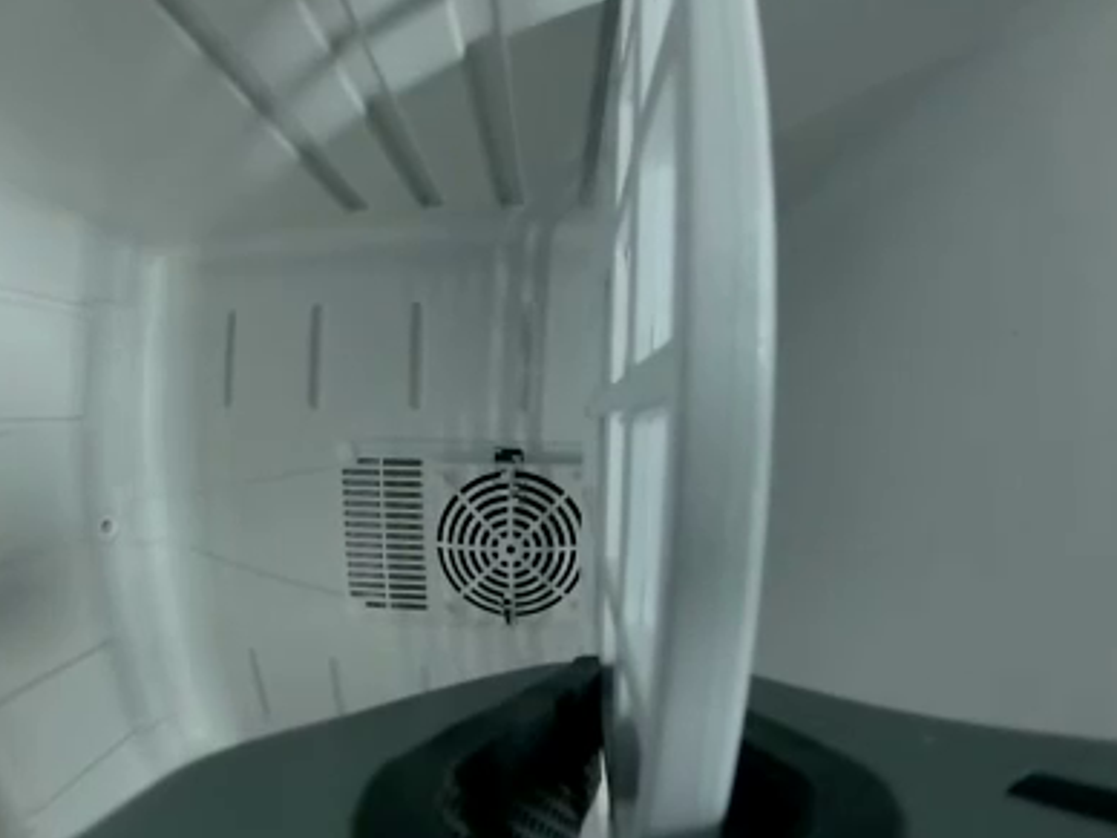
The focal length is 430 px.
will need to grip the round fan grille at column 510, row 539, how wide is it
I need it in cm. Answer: 8.3
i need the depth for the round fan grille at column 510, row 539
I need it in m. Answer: 0.224
